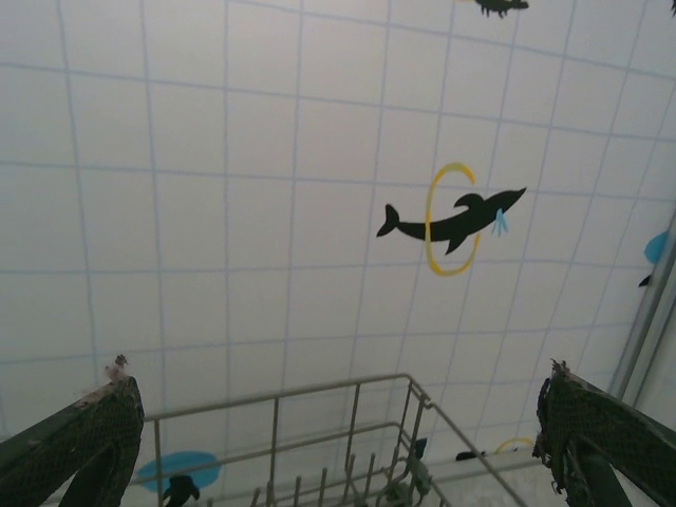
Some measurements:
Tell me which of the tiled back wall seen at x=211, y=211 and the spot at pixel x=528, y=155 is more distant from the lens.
spot at pixel x=528, y=155
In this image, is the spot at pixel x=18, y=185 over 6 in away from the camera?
yes
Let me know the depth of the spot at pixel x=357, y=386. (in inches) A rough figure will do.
19
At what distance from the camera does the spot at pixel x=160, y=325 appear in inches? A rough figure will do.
16
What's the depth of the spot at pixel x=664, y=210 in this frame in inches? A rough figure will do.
21
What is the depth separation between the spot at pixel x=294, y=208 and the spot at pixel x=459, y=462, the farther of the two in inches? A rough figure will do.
7
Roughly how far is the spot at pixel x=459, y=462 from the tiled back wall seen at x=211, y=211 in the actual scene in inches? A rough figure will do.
19
